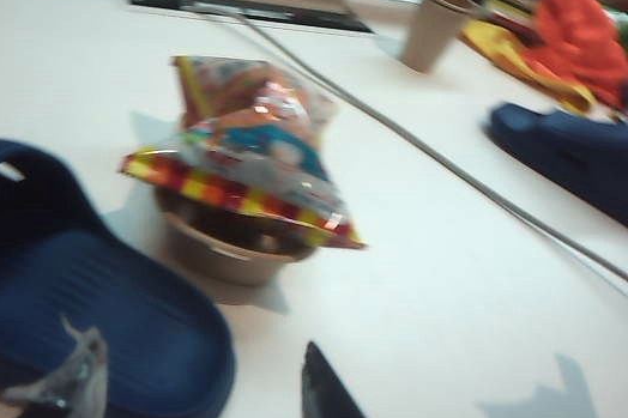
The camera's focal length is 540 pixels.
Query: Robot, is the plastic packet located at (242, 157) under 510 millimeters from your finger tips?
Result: yes
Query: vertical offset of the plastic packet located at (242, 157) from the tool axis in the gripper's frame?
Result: 78 millimeters down
